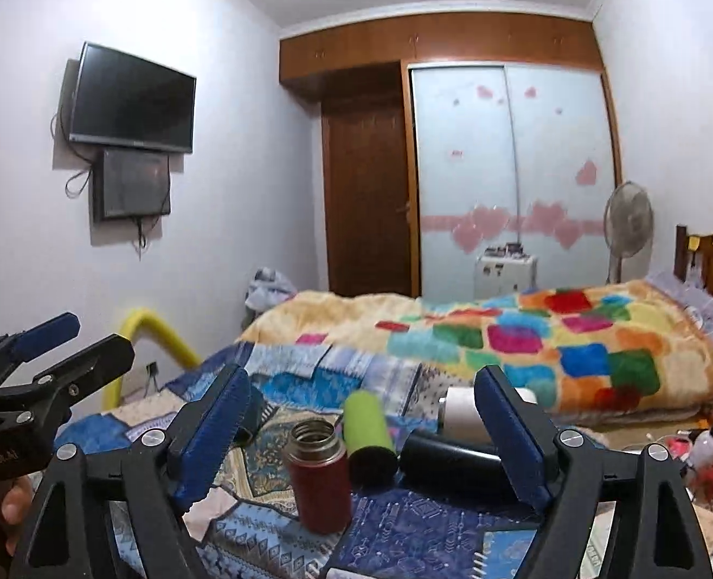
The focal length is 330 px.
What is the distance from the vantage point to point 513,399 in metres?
0.096

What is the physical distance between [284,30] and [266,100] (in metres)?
0.774

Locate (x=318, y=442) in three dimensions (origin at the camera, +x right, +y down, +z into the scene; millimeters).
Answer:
(-35, 137, 278)

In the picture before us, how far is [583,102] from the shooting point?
1.701 m

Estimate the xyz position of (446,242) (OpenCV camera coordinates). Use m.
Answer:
(0.629, -0.331, 2.277)

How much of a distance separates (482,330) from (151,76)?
1729mm

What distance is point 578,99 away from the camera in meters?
1.709

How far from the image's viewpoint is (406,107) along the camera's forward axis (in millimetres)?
2124

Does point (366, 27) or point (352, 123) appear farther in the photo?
point (352, 123)

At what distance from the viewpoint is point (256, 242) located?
2231mm

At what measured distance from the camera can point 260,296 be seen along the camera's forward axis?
2013 mm

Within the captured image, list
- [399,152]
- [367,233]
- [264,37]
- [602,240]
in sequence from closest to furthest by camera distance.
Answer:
1. [602,240]
2. [264,37]
3. [399,152]
4. [367,233]

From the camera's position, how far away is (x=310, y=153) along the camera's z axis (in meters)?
3.024

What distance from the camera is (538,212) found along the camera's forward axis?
78.98 inches

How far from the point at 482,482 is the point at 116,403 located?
57.31 inches

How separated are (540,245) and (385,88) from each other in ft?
6.172

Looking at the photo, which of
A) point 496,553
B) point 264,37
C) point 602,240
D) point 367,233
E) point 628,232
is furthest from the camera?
point 367,233

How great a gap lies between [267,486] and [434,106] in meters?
2.417

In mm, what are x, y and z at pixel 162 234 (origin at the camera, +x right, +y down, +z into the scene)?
(-945, -265, 1427)

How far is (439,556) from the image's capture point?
24.8cm

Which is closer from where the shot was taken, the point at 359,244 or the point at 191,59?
the point at 191,59

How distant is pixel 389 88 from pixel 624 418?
2914 millimetres

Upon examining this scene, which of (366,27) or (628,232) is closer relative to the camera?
(628,232)
